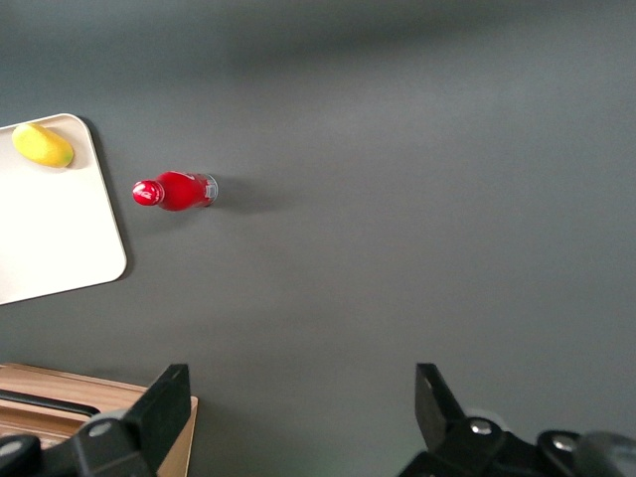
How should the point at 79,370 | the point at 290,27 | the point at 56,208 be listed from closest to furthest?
the point at 290,27
the point at 56,208
the point at 79,370

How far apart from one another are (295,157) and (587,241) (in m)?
0.48

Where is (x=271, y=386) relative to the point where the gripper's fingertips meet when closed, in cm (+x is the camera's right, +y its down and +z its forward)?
(-7.7, 19.7, 49.4)

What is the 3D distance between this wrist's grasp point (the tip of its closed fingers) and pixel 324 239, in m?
0.46

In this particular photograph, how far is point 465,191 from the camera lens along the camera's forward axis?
59.7 cm

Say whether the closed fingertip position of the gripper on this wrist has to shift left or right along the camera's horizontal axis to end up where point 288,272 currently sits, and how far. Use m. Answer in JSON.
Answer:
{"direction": "left", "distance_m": 0.045}

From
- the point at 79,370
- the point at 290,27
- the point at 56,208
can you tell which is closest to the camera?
the point at 290,27

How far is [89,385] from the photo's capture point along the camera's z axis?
62.7 centimetres

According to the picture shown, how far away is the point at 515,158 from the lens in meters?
0.59

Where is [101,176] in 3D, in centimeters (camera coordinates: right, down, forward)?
(-34.8, -9.9, 59.9)

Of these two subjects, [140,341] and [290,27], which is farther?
[140,341]

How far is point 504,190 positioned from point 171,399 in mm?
591

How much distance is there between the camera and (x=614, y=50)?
0.56m

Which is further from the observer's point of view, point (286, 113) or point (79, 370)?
point (79, 370)

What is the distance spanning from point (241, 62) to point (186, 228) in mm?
270

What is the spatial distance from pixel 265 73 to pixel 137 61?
0.20m

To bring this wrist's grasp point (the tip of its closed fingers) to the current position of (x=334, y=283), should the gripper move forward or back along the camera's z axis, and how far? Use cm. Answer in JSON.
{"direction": "forward", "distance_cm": 46.6}

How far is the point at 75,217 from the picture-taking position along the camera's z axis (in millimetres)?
611

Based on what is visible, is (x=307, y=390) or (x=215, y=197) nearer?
(x=215, y=197)

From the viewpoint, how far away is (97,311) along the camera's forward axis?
635 mm

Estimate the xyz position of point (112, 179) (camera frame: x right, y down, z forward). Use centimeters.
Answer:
(-33.2, -9.4, 60.2)

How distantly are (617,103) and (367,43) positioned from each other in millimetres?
392

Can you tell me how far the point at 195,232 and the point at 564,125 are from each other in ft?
1.96

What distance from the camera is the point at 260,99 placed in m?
0.58

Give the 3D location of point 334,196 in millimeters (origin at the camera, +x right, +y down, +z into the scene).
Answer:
(18, -67, 601)

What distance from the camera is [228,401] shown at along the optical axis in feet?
2.15

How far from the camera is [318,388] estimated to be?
25.52 inches
